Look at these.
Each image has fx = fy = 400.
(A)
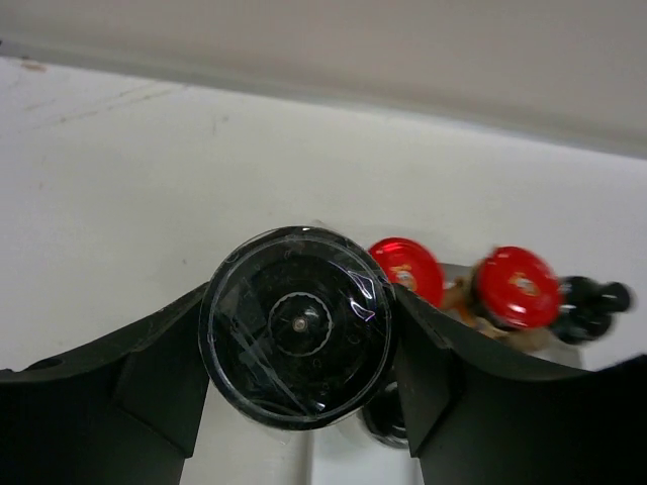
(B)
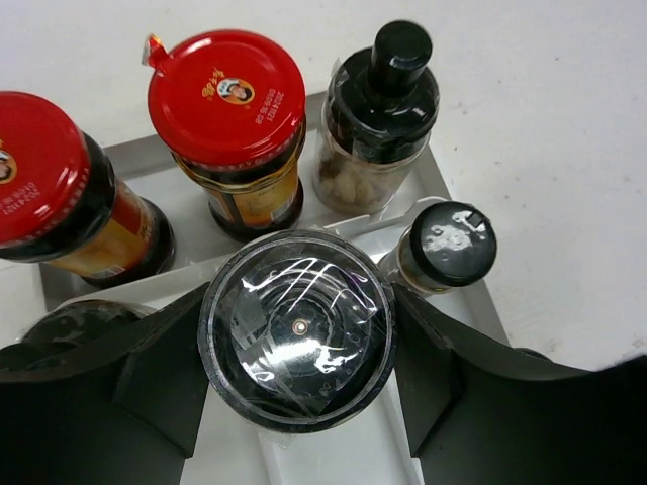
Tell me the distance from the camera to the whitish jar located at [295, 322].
0.120 metres.
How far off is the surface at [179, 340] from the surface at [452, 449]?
I get 0.070 metres.
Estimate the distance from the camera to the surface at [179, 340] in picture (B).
Around 0.103 metres.
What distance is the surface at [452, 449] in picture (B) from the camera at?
The camera is 0.080 metres from the surface at [452, 449] in picture (B).
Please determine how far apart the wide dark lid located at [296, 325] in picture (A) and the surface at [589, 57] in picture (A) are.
0.516 metres or so.
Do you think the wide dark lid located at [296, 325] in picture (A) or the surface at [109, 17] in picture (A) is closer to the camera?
The wide dark lid located at [296, 325] in picture (A) is closer.
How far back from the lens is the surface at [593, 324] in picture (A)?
0.314 metres or so.
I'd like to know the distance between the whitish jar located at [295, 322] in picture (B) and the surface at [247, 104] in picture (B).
Estimated: 0.094 metres.
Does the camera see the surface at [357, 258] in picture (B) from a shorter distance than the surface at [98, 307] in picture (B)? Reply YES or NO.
YES
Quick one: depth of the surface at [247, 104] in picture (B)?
Looks like 0.161 metres.
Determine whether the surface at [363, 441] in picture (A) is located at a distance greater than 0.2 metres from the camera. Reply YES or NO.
YES
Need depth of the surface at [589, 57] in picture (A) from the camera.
I'd estimate 0.445 metres.
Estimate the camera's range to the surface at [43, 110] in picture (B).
That's 0.158 metres.
